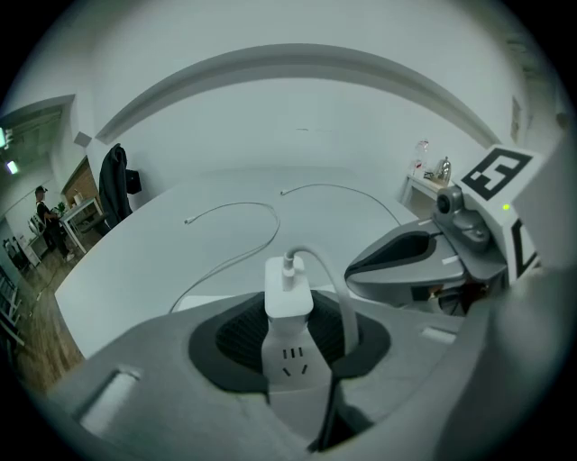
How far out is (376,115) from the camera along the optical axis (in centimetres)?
65.1

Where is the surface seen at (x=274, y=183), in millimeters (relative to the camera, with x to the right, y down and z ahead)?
(-57, -185, 539)

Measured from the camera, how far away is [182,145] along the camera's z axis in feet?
2.778

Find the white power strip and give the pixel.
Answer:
(291,365)

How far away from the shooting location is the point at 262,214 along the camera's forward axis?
330 mm

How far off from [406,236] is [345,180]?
52.7 centimetres

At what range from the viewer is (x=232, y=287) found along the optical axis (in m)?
0.170

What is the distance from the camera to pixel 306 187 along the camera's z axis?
0.489 metres

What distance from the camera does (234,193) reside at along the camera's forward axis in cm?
46.0

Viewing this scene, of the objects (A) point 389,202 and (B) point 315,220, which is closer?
(B) point 315,220

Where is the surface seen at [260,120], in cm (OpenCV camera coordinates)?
(-18.8, -72.0, 75.2)

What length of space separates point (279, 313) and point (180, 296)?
0.509 ft

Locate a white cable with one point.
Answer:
(329,270)

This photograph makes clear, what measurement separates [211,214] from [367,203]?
1.482 feet

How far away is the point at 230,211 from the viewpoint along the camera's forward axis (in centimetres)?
35.1

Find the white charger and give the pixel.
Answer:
[289,286]

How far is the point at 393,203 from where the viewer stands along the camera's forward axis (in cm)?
38.2

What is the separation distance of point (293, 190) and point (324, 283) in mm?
359

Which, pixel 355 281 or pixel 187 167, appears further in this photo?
pixel 187 167

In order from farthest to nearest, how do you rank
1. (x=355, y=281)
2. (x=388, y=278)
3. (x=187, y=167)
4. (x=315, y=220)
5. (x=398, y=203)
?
1. (x=187, y=167)
2. (x=398, y=203)
3. (x=315, y=220)
4. (x=355, y=281)
5. (x=388, y=278)
